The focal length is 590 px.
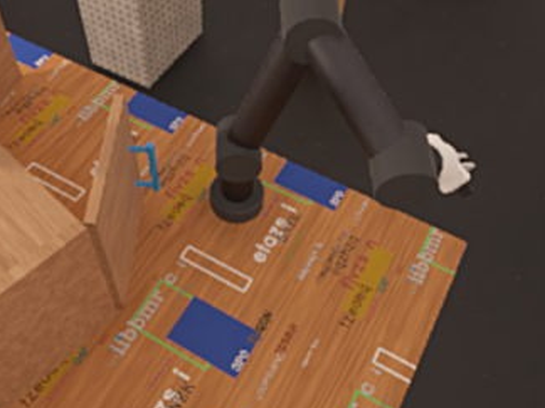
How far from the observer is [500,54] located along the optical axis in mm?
2181

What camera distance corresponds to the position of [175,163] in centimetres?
99.0

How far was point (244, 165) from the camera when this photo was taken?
0.817 m

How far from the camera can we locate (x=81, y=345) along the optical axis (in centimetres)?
80.2
